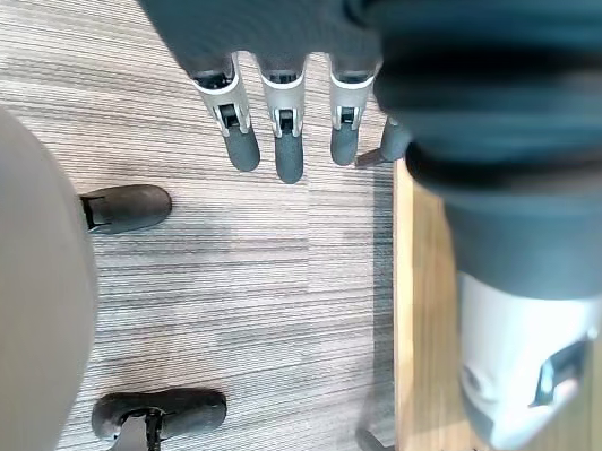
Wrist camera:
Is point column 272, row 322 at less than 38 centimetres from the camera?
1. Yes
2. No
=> 2
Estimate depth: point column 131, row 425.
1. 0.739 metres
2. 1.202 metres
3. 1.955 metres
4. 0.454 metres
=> 4
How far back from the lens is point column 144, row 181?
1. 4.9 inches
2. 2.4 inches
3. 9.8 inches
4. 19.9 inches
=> 4
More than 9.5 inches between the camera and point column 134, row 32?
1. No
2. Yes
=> 2
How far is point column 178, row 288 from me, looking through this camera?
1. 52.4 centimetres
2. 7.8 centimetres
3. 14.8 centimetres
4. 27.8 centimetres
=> 1
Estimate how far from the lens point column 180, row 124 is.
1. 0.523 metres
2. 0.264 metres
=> 1
